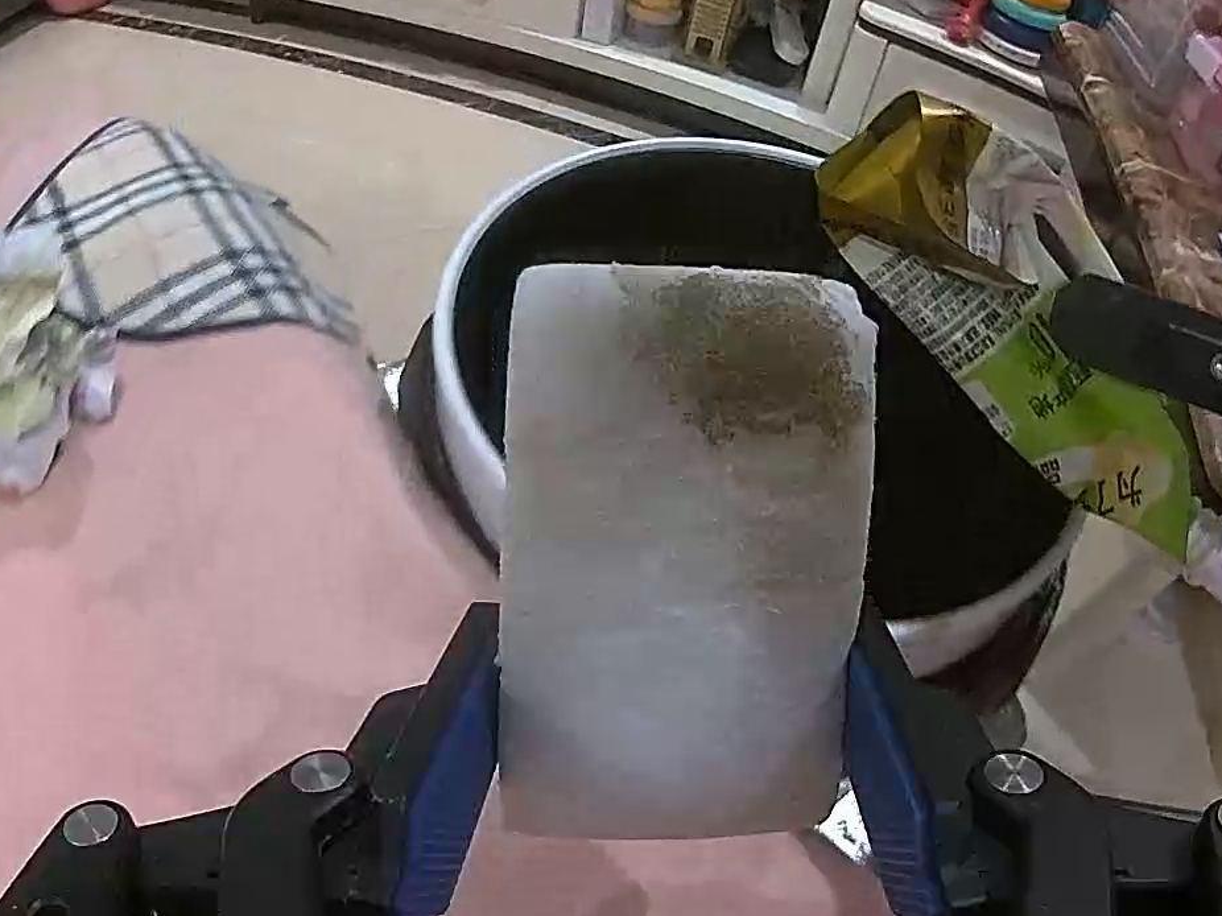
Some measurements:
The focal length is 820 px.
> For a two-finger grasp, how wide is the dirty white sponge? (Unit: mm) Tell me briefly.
The true width of the dirty white sponge is 46 mm.
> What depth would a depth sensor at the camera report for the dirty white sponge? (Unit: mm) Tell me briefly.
The camera is separated from the dirty white sponge by 98 mm.
